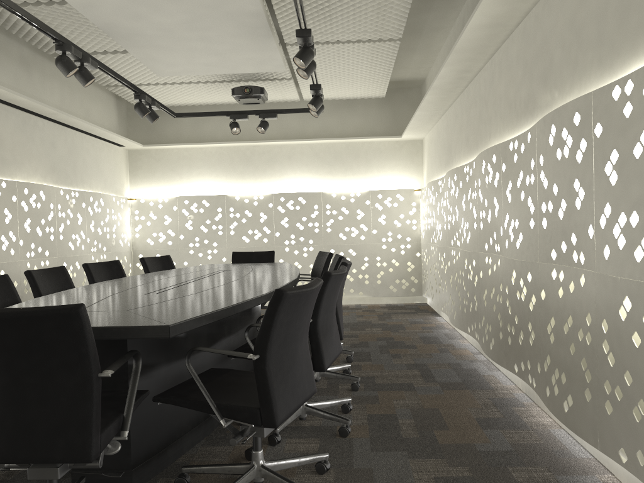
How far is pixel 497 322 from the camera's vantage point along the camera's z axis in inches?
132

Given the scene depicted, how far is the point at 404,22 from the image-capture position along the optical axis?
13.9 ft

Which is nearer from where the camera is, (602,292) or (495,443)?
(602,292)

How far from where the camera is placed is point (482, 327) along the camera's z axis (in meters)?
3.75

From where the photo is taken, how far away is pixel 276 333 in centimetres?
179

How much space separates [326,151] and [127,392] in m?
5.31

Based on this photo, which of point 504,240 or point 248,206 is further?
point 248,206

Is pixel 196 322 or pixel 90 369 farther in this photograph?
pixel 196 322

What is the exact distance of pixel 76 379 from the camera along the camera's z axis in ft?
5.11

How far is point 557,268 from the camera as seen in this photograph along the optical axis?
7.98ft

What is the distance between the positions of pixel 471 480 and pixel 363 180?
514 centimetres

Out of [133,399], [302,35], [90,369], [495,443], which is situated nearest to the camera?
[90,369]

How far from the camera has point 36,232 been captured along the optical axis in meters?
4.83

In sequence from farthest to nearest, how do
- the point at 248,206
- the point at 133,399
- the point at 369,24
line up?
the point at 248,206 → the point at 369,24 → the point at 133,399

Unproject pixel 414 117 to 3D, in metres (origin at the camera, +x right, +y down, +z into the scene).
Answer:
(0.91, -1.22, 5.50)

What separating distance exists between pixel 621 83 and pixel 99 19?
2676mm

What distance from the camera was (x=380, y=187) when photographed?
6925mm

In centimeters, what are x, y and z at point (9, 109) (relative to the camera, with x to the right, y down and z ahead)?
(-256, -108, 457)

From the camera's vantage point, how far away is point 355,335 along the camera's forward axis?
16.2 feet

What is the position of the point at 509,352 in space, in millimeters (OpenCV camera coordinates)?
(1061, 627, 3153)

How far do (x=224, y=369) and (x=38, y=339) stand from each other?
87 cm

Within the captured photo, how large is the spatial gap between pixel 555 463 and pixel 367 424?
85cm

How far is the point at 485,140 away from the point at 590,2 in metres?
1.67
